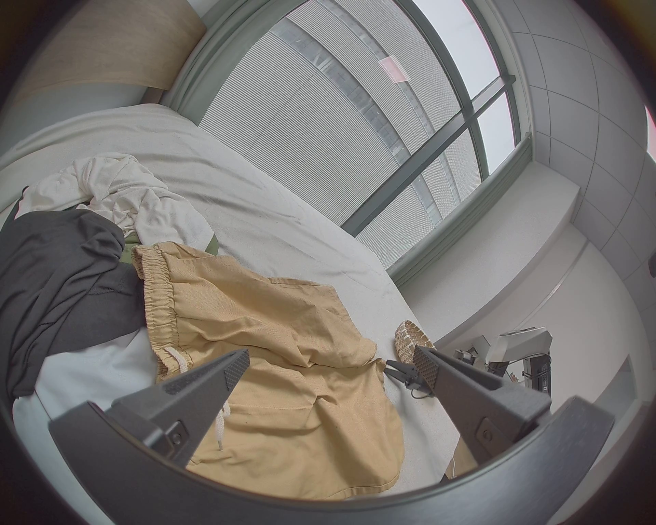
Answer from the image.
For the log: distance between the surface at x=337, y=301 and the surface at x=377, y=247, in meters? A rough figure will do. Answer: 1.3 meters
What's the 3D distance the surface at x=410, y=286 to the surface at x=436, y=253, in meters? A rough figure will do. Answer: 0.5 meters
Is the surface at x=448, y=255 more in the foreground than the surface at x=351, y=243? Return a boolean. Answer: false
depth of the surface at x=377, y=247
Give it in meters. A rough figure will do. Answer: 1.7 meters
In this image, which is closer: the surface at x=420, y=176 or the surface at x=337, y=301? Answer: the surface at x=337, y=301
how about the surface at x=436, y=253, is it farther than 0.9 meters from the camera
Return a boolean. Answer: true
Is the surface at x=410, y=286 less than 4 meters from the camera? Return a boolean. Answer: true
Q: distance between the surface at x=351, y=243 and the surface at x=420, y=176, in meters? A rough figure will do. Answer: 0.9 meters
